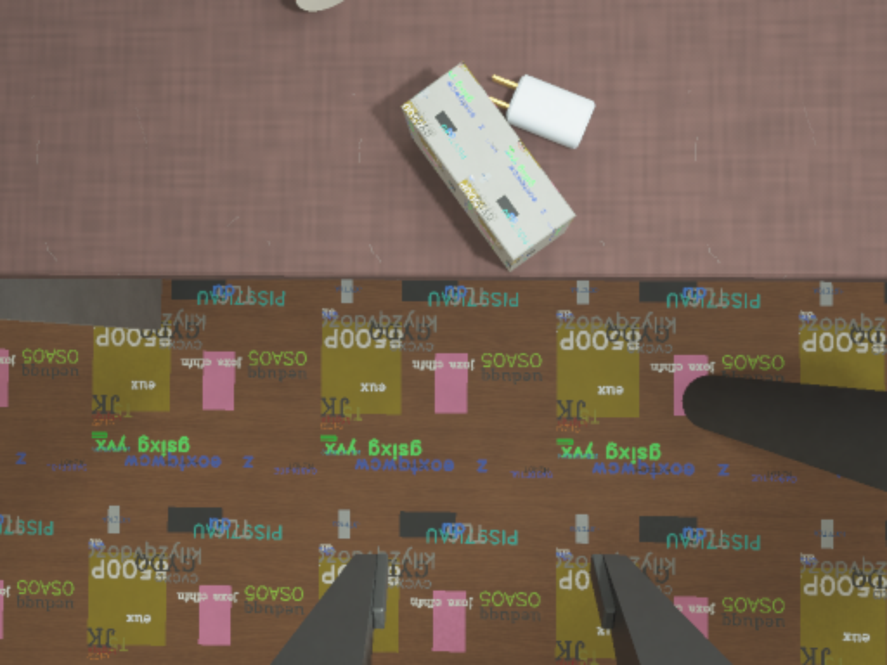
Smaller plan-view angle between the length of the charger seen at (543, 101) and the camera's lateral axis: 23 deg
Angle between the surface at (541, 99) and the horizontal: 1 deg
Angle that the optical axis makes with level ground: 87 deg
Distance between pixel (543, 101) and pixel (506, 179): 2.9 inches
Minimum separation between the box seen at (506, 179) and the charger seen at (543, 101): 0.3 inches
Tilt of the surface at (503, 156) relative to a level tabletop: 0 deg
